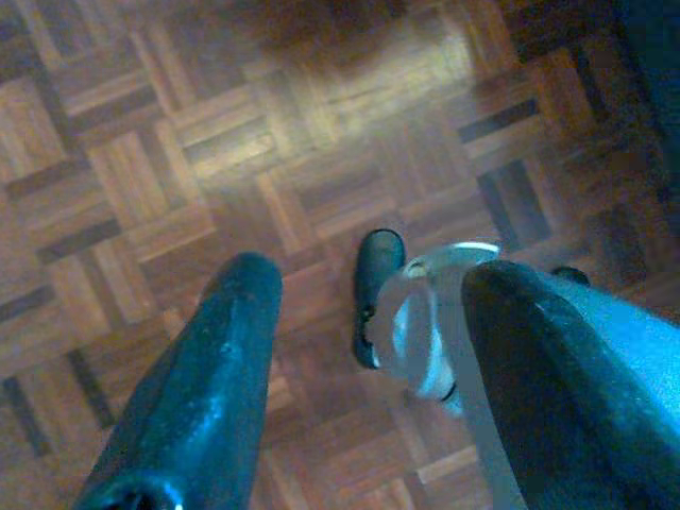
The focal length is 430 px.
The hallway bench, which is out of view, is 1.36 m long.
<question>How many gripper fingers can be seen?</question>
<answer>Two</answer>
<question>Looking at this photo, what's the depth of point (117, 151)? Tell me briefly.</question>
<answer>Roughly 63.4 centimeters.</answer>
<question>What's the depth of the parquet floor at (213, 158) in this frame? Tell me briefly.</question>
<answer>Approximately 63.4 centimeters.</answer>
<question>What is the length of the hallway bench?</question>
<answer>The hallway bench is 1.36 m long.</answer>
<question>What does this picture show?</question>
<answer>A wooden parquet floor seen from above, with two dark gripper fingers in the foreground and a person's dark shoe and some pale grey material near the middle.</answer>
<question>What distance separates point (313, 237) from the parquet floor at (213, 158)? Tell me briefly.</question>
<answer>It's about 19.0 centimeters.</answer>
